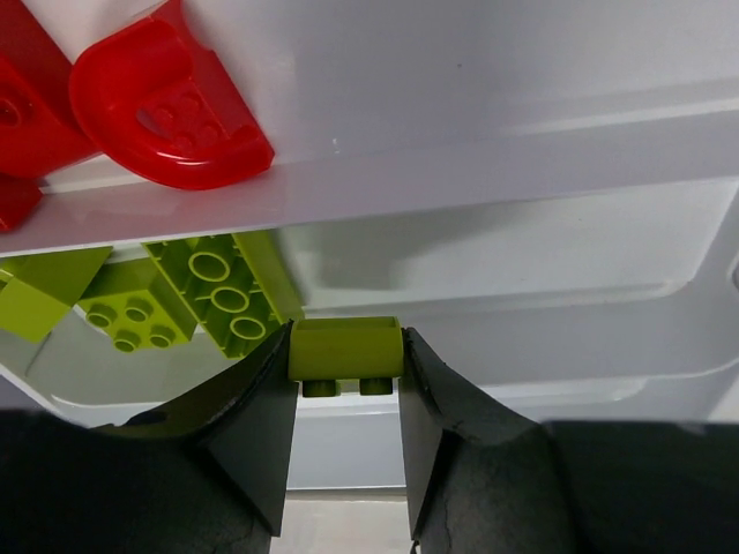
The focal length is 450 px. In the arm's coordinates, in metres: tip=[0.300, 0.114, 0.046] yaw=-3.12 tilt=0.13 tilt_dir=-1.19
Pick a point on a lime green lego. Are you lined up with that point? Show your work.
Lime green lego: at (42, 285)
Where the gripper would land: (350, 333)
Offset right in the picture ~ -0.101 m
Offset up in the picture ~ 0.012 m
Picture right, in the arm's axes = (cos(yaw), sin(yaw)) = (cos(-3.12), sin(-3.12)) = (-1.000, -0.022)
Picture up, in the arm's axes = (-sin(yaw), cos(yaw)) = (0.022, -1.000)
Move = offset right * picture right + offset up * picture up = -0.101 * (-1.000, -0.022) + 0.012 * (0.022, -1.000) = (0.101, -0.010) m
Target = tip + move = (0.300, 0.114) + (0.101, -0.010) = (0.401, 0.104) m
Length of the move = sqrt(0.101**2 + (-0.010)**2) = 0.101 m
Lined up (within 0.02 m)? 0.101 >= 0.02, so no
